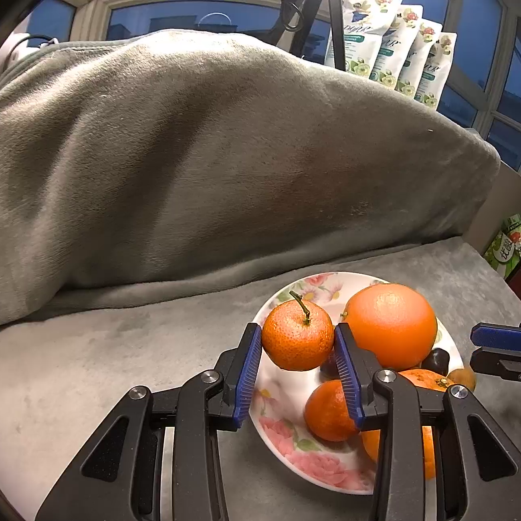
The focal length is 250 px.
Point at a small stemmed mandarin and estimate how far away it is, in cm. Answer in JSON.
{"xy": [297, 339], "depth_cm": 10.6}
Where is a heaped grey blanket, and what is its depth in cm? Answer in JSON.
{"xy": [223, 160], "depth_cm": 14.8}
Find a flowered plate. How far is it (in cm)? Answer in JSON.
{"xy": [275, 405], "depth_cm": 13.1}
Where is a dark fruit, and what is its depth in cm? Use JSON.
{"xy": [435, 359], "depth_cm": 15.7}
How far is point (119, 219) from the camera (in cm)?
13.7
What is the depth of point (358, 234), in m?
0.279
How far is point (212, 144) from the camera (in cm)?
13.9
